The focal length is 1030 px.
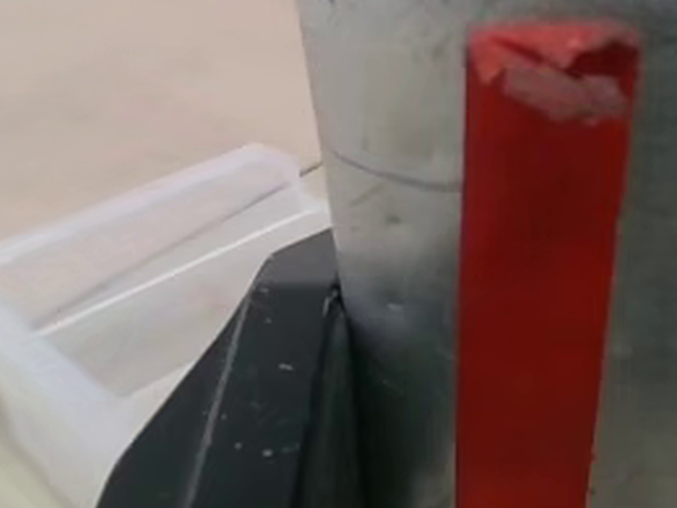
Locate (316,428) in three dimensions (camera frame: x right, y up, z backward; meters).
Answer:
(-0.001, -0.011, -0.067)

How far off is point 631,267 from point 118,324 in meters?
0.240

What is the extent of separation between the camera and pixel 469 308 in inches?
2.48

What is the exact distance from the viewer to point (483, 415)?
6.6 centimetres

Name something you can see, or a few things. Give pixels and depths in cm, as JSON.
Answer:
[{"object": "jar", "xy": [621, 352], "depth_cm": 6.4}, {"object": "box", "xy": [115, 308], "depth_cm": 29.1}]

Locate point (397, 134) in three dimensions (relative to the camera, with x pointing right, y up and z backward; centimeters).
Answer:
(0.4, 0.8, -6.4)

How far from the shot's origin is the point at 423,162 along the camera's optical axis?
64 mm

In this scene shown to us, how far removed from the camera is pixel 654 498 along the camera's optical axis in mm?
70

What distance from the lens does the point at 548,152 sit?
0.189 ft

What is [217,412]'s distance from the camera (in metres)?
0.069

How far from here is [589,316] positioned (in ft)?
0.201

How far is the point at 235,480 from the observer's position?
0.064 m

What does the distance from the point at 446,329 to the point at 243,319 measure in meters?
0.016
